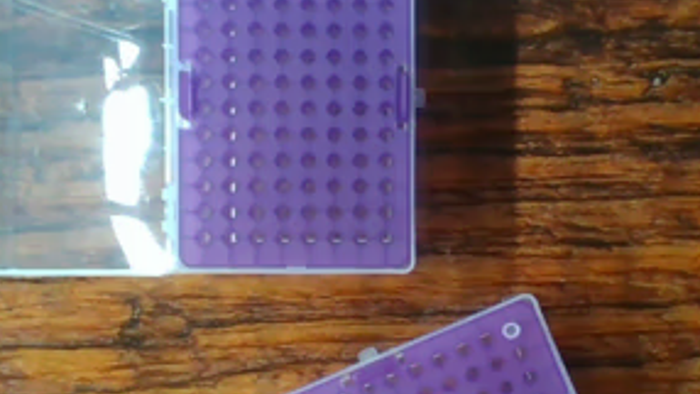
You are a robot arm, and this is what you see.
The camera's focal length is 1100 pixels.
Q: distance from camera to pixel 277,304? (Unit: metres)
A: I'd estimate 0.428 m.
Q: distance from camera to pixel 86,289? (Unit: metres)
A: I'd estimate 0.436 m.
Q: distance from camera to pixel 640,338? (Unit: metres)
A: I'd estimate 0.414 m.
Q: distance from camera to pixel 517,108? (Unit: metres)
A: I'd estimate 0.423 m.
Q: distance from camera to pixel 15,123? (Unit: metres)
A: I'd estimate 0.439 m.
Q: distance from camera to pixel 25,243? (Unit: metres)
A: I'd estimate 0.436 m.
